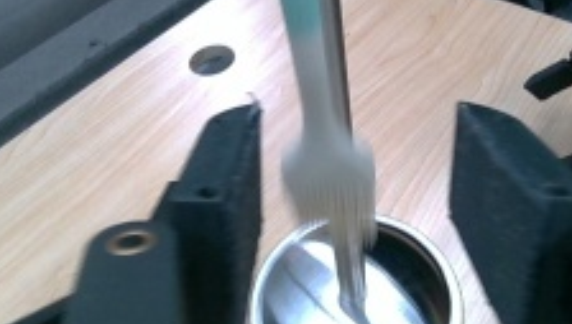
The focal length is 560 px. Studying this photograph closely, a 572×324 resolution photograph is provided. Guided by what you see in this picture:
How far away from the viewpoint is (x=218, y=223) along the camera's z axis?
0.077 metres

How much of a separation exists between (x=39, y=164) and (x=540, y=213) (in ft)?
1.721

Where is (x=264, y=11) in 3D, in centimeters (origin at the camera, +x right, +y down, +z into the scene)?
(-2.5, -17.5, 63.3)

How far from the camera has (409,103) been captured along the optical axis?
1.671 feet

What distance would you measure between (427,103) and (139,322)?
476mm

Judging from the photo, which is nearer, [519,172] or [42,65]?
[519,172]

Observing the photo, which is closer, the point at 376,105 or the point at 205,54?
the point at 376,105

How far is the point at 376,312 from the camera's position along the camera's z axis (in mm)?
386

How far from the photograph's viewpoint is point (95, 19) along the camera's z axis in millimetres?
1729

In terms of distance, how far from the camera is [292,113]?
523 mm

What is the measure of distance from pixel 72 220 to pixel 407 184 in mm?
282

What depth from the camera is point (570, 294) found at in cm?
7.7

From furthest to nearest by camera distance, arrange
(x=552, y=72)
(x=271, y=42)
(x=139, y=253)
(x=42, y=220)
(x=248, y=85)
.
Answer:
(x=271, y=42) > (x=248, y=85) > (x=42, y=220) > (x=552, y=72) > (x=139, y=253)

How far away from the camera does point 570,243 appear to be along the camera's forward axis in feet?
0.244

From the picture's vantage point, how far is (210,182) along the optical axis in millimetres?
80

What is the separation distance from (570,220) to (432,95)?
45.5cm

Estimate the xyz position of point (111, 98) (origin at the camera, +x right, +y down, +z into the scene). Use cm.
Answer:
(-18.0, -6.7, 57.4)

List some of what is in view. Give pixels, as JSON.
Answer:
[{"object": "brush", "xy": [323, 67]}]
